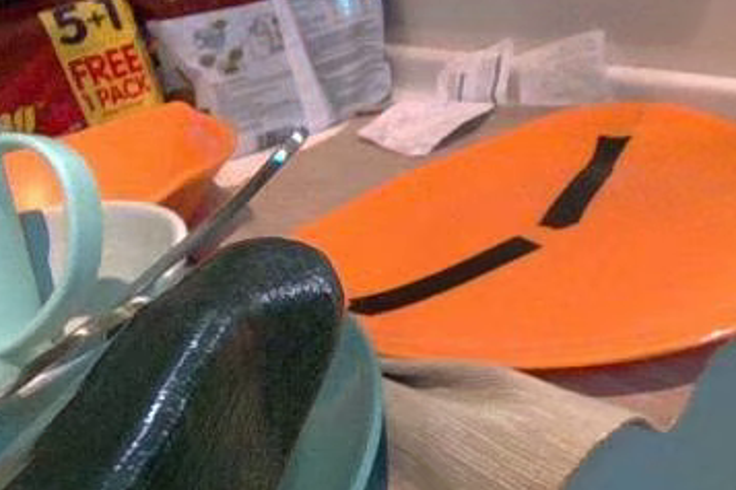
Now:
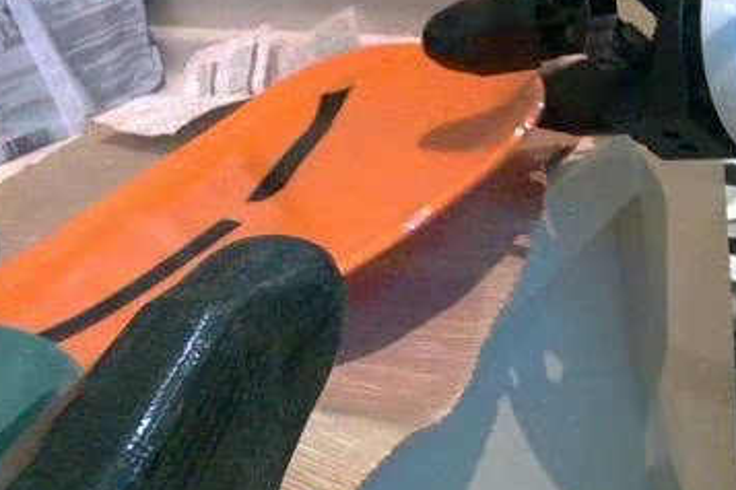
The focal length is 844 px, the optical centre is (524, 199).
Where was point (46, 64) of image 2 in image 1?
[299, 70]
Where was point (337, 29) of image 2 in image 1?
[560, 57]
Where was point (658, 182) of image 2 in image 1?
out of view
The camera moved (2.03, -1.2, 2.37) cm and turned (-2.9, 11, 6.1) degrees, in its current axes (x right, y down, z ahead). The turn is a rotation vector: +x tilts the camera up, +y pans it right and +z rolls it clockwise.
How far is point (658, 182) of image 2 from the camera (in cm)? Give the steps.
In image 1: out of view, so can't triangulate
Estimated depth ≈ 43.2 cm
